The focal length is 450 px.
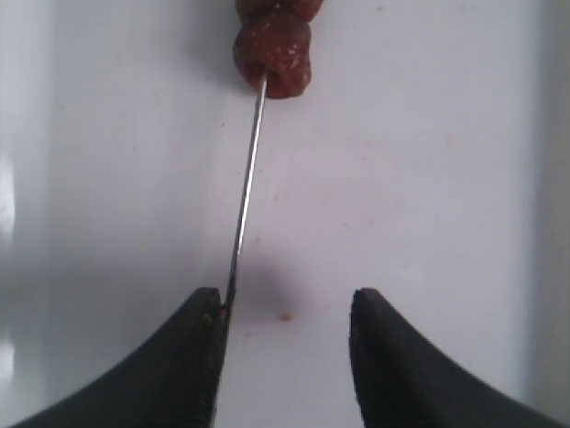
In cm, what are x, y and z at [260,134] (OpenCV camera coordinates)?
(-0.8, -2.6, 14.4)

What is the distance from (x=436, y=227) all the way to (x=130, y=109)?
0.11m

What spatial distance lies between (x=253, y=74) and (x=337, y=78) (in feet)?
0.09

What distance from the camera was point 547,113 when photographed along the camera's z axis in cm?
12.9

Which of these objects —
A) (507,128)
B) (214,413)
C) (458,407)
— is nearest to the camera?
(458,407)

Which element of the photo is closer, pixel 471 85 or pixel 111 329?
pixel 471 85

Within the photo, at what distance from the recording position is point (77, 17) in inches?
6.03

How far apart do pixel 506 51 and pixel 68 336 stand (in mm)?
168

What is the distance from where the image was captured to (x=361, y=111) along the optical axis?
0.453 feet

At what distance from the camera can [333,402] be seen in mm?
145

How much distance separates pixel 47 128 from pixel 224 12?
0.07 metres

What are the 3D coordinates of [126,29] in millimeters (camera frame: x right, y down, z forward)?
(-53, -62, 150)

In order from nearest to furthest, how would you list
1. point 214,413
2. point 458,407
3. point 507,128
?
1. point 458,407
2. point 507,128
3. point 214,413

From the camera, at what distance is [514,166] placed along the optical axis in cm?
13.1

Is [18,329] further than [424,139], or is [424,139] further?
[18,329]

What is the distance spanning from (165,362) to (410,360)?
0.04m

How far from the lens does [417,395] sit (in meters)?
0.07

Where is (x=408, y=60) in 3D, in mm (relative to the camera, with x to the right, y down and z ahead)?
(37, -46, 135)

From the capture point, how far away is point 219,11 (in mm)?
144

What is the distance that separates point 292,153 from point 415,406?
88 mm

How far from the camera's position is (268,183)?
0.14 metres

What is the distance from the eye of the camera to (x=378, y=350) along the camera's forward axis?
0.10 m

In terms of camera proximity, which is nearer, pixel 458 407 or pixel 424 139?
pixel 458 407
